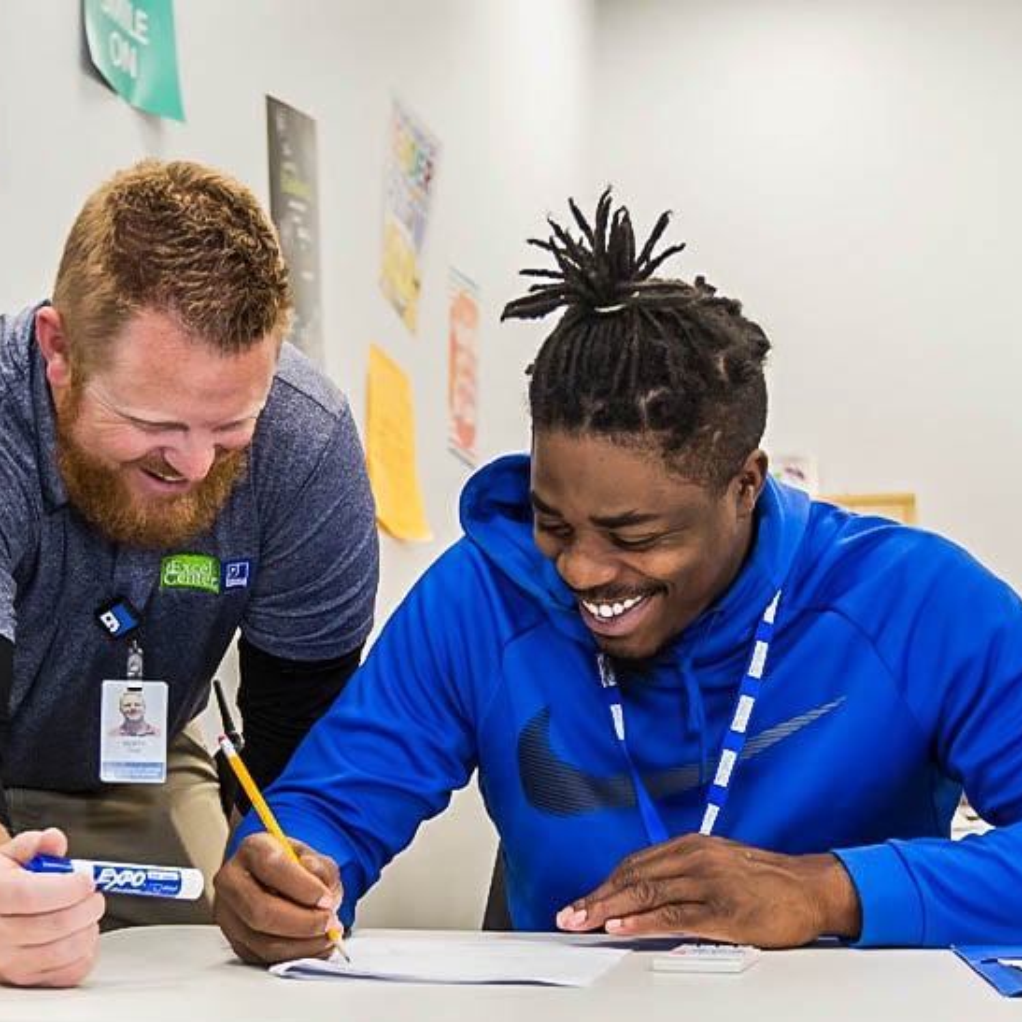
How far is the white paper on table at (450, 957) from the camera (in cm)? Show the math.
Edges: (274, 966), (608, 973)
Actual span ≈ 23.0 cm
Span in pixels = √((608 − 274)² + (973 − 966)²) = 334 px
Focal length ≈ 1910 px
Depth = focal length × actual span / span in pixels = 1910 × 23.0 / 334 = 131.5 cm
